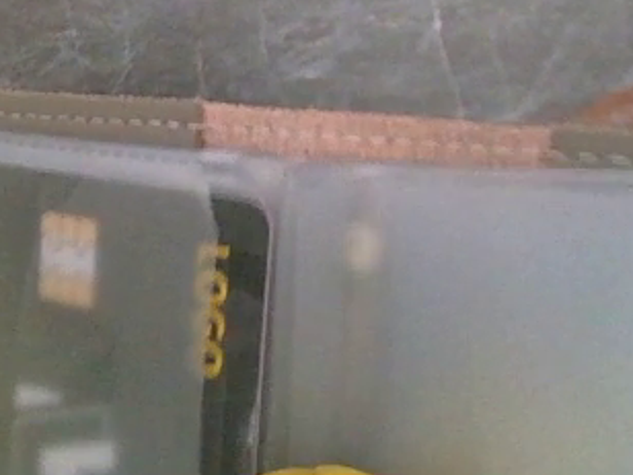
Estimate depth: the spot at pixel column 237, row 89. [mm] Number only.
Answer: 103
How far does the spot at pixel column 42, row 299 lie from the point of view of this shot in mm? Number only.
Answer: 101
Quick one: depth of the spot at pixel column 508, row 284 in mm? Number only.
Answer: 84
